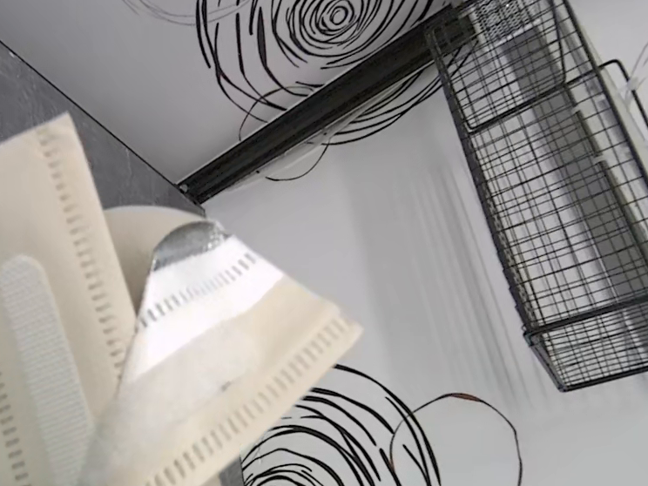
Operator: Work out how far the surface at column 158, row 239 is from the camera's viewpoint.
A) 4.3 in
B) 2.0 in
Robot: A
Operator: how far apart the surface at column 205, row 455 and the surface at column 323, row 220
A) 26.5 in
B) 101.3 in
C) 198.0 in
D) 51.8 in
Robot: A
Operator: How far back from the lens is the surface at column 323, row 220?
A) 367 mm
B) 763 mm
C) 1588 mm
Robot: B
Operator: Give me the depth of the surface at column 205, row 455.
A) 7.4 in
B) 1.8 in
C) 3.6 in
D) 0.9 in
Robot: C
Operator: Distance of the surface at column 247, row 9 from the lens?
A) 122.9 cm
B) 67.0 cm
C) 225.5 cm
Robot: B
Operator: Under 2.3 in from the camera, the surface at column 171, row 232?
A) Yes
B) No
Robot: B
